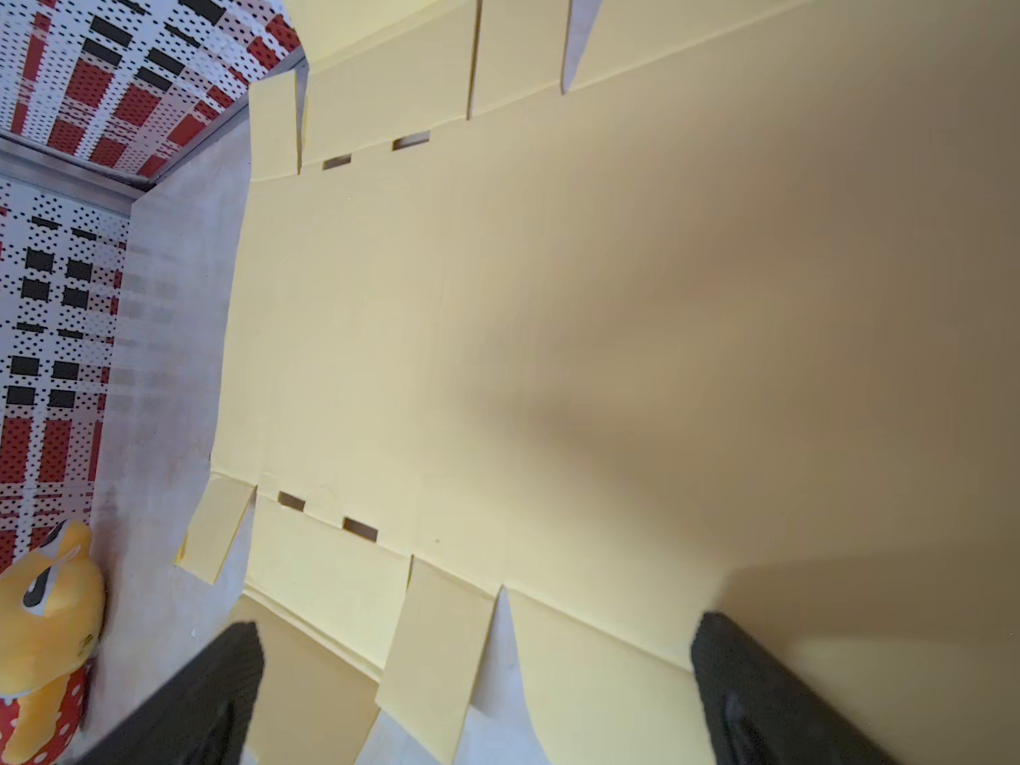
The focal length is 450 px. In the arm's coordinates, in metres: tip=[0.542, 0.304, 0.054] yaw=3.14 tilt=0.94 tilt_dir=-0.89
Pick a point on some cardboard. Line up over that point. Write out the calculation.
Cardboard: pixel (430, 673)
Spot straight below the gripper: (557, 614)
Gap right in the image ≈ -0.044 m
Gap up in the image ≈ -0.022 m
Image right, in the arm's axes = (cos(yaw), sin(yaw)) = (cos(3.14), sin(3.14)) = (-1.000, 0.002)
Image up, in the arm's axes = (-sin(yaw), cos(yaw)) = (-0.002, -1.000)
Move = gap right × image right + gap up × image up = -0.044 × (-1.000, 0.002) + (-0.022) × (-0.002, -1.000) = (0.044, 0.022) m
New position = tip + move = (0.542, 0.304) + (0.044, 0.022) = (0.586, 0.326) m
Length of the move = √(0.044² + 0.022²) = 0.049 m
Lined up before the move (within 0.02 m)? 0.049 ≥ 0.02, so no
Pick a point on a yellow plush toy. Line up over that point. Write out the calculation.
Yellow plush toy: pixel (35, 622)
Spot straight below the gripper: (557, 614)
Gap right in the image ≈ -0.443 m
Gap up in the image ≈ -0.061 m
Image right, in the arm's axes = (cos(yaw), sin(yaw)) = (cos(3.14), sin(3.14)) = (-1.000, 0.002)
Image up, in the arm's axes = (-sin(yaw), cos(yaw)) = (-0.002, -1.000)
Move = gap right × image right + gap up × image up = -0.443 × (-1.000, 0.002) + (-0.061) × (-0.002, -1.000) = (0.443, 0.060) m
New position = tip + move = (0.542, 0.304) + (0.443, 0.060) = (0.985, 0.364) m
Length of the move = √(0.443² + 0.060²) = 0.447 m
Lined up before the move (within 0.02 m)? 0.447 ≥ 0.02, so no
